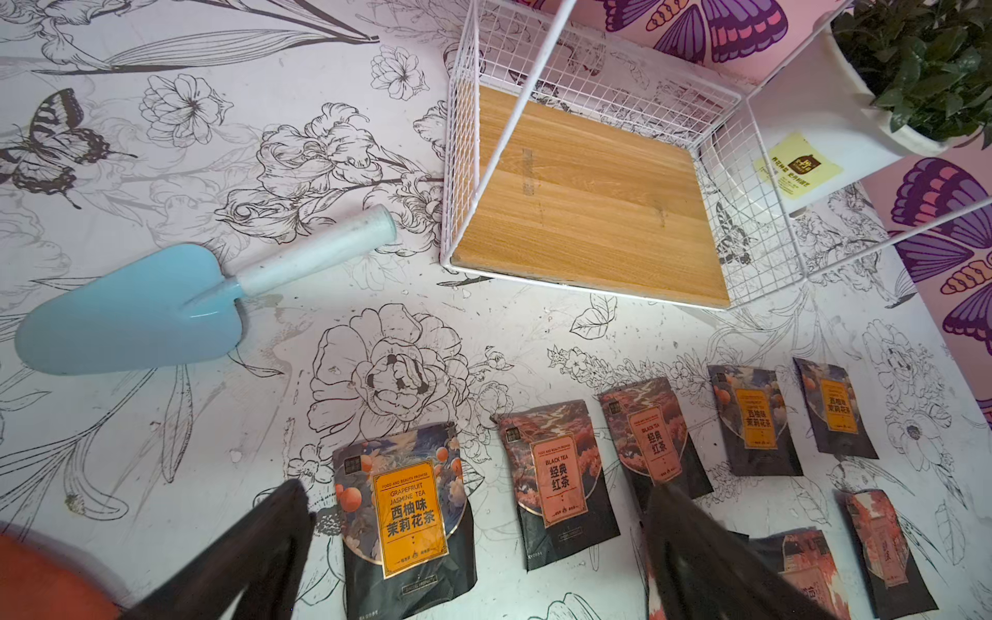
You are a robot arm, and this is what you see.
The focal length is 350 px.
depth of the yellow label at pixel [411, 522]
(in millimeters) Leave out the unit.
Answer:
204
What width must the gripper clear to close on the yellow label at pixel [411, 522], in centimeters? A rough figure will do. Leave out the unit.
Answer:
4
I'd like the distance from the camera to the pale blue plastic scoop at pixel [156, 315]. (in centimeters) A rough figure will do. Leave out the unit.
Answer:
20
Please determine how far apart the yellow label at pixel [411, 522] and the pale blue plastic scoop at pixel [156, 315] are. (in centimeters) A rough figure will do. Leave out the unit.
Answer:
19
